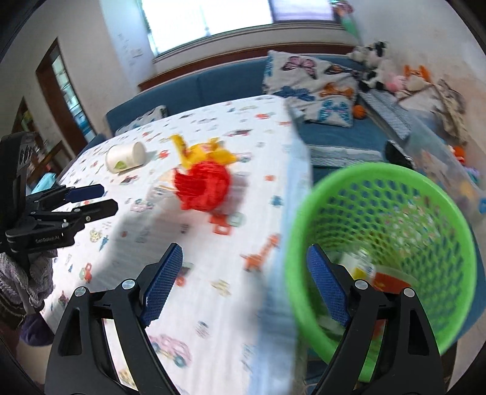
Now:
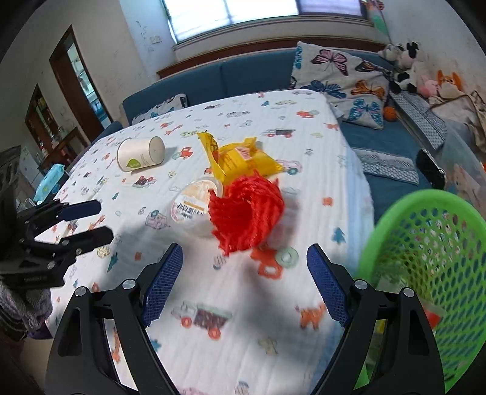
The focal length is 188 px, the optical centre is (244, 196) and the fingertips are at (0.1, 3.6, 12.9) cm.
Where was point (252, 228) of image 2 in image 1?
[204, 194]
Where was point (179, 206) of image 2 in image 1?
[155, 188]
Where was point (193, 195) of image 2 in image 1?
[166, 180]
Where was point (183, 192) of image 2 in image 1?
[159, 179]
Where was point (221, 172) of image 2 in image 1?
[188, 163]
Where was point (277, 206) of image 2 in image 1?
[224, 179]
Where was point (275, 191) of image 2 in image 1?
[223, 169]
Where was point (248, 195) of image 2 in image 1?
[203, 174]
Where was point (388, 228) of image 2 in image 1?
[321, 194]
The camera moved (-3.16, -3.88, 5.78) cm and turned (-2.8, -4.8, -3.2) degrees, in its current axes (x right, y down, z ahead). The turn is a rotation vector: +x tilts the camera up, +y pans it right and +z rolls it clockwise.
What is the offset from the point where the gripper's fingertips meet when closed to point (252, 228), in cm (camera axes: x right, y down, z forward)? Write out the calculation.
In image 1: (204, 194)
Lens distortion: small
Without the rotation = (204, 194) rotated by (2.8, 4.8, 3.2) degrees = (221, 183)
Parallax in y = 183 - 228 = -45 px
Pixels from centre = 183 - 196 = -13 px
Depth = (focal length * move down - pixels from centre * move ahead) / parallax = (188 * (-3.88) - (-13) * 5.78) / (-45) = (-729.44 - (-75.14)) / (-45) = -654.3 / (-45) = 14.5 cm
Right of the camera = (x - centre x) * depth / focal length = (252 - 244) * 14.5 / 188 = 0.6 cm
Down from the camera = (y - centre y) * depth / focal length = (228 - 196) * 14.5 / 188 = 2.5 cm
From the fingertips = (right, down, depth) - fingertips = (0.6, 2.5, 14.5) - (0.1, 3.6, 12.9) = (0.5, -1.1, 1.6) cm
Between the fingers? no
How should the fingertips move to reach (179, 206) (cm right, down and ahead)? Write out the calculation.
In image 1: (155, 188)
Lens distortion: small
Without the rotation = (155, 188) rotated by (2.8, 4.8, 3.2) degrees = (174, 175)
Parallax in y = 175 - 206 = -31 px
Pixels from centre = 175 - 196 = -21 px
Depth = (focal length * move down - pixels from centre * move ahead) / parallax = (188 * (-3.88) - (-21) * 5.78) / (-31) = (-729.44 - (-121.38)) / (-31) = -608.06 / (-31) = 19.6 cm
Right of the camera ≈ -7.1 cm
Down from the camera ≈ 1.1 cm
From the fingertips = (right, down, depth) - fingertips = (-7.1, 1.1, 19.6) - (0.1, 3.6, 12.9) = (-7.2, -2.5, 6.7) cm
Between the fingers? no
